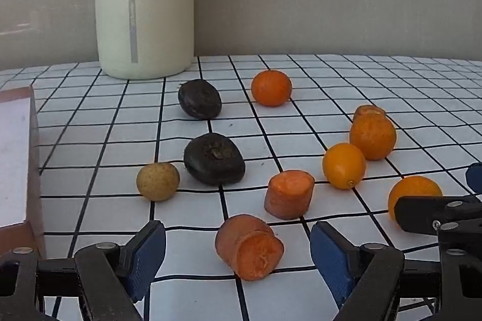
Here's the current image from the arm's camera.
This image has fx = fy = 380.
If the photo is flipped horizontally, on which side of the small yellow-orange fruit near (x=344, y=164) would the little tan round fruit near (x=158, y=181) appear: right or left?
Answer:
Right.
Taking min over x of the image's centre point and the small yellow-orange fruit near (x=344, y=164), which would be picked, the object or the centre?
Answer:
The centre.
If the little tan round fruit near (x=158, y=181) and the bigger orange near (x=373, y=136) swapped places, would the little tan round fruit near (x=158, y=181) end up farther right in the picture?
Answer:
Yes.
